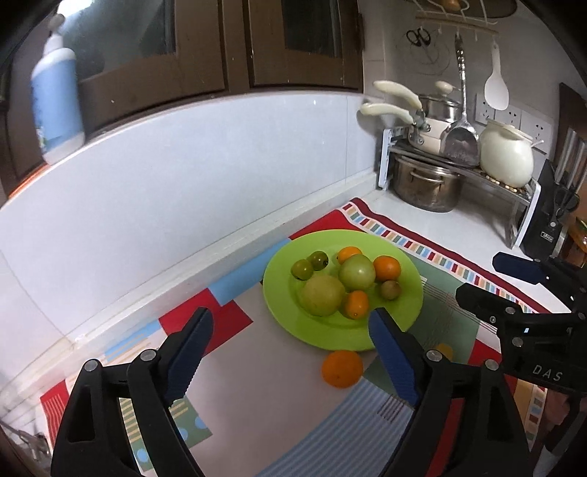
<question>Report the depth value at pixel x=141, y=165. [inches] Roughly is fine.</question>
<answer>8 inches.</answer>
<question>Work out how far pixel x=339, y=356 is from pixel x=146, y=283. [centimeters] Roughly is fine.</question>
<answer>Roughly 25 centimeters.</answer>
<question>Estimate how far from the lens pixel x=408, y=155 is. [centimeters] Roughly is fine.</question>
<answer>Roughly 44 centimeters from the viewpoint.</answer>
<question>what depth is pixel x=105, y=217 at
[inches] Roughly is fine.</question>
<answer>7 inches.</answer>
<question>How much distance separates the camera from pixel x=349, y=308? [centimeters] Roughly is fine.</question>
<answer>Roughly 25 centimeters from the viewpoint.</answer>
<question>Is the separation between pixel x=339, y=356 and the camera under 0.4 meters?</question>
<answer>Yes.</answer>
